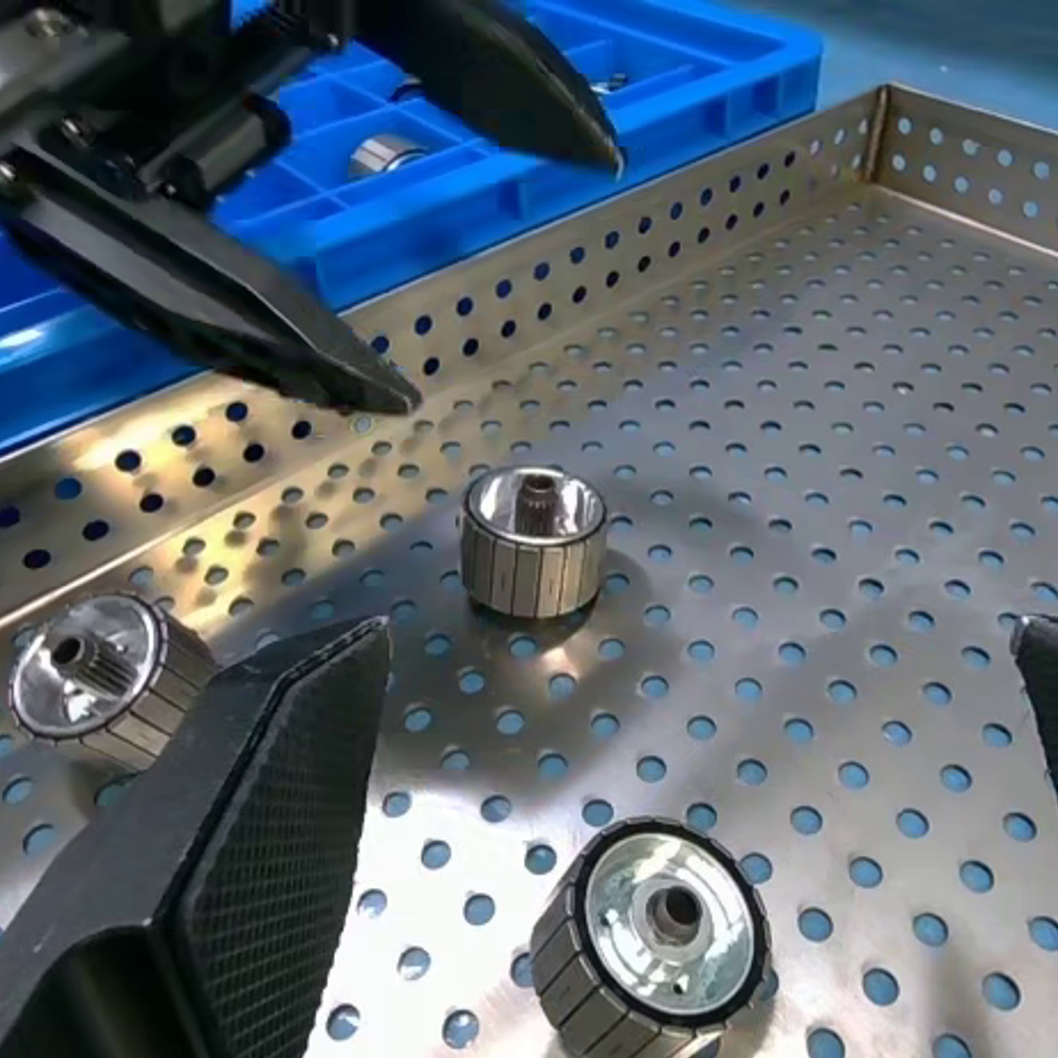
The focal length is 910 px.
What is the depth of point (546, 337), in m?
0.314
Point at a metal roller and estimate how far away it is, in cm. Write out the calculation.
Position in the image: (534, 525)
Edges: (534, 468), (534, 617)
Size in pixels = 617 - 468 = 149 px
Actual size ≈ 3.6 cm
Depth = focal length × actual size / size in pixels = 910 × 3.6 / 149 = 22.0 cm
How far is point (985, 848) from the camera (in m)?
0.182
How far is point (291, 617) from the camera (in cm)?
23.2
